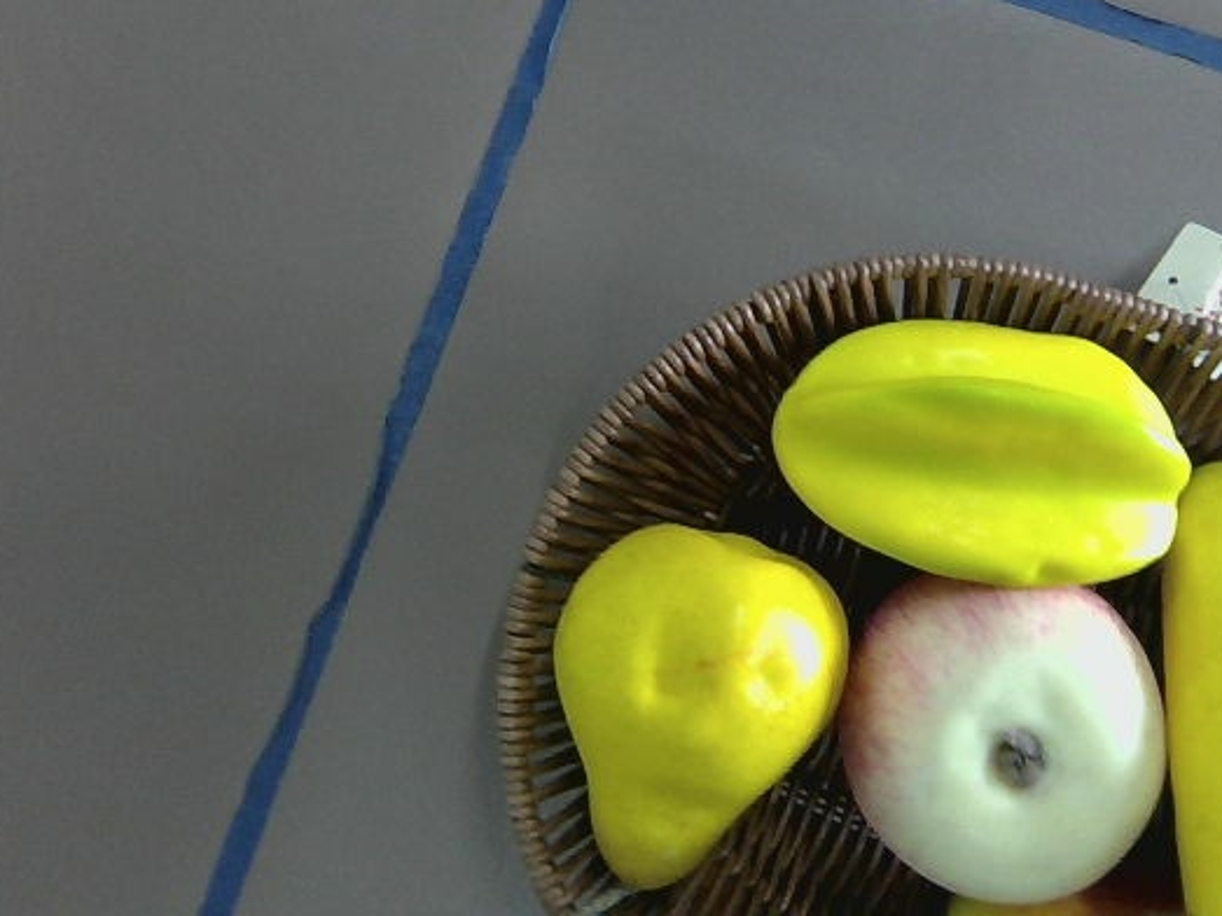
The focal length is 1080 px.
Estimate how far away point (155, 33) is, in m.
0.34
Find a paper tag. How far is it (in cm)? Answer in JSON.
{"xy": [1211, 274], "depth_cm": 32.3}
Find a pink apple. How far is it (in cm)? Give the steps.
Pixel: (1003, 730)
Endpoints: (841, 731), (1165, 753)
Size in the image = sqrt((1165 - 841)**2 + (753 - 731)**2) = 325 px
Physical size ~ 7.4 cm
Depth = focal length * physical size / size in the image = 1080 * 7.4 / 325 = 24.6 cm
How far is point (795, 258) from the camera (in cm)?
33.4
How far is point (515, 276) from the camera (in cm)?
33.6
